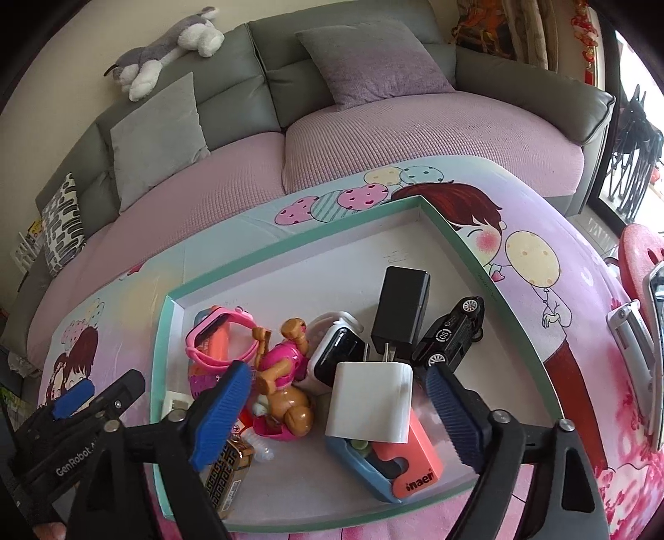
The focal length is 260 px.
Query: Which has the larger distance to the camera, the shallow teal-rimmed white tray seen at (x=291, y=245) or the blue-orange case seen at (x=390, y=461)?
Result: The shallow teal-rimmed white tray.
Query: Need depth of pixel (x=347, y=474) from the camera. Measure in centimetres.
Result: Approximately 13.6 centimetres.
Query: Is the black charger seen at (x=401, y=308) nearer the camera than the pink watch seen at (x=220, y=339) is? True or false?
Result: True.
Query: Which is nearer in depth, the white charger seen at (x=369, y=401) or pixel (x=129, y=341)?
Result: The white charger seen at (x=369, y=401).
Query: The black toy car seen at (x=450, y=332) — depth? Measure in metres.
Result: Approximately 0.143 metres.
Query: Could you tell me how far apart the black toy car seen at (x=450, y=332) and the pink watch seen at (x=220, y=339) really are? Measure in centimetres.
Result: Approximately 17.9 centimetres.
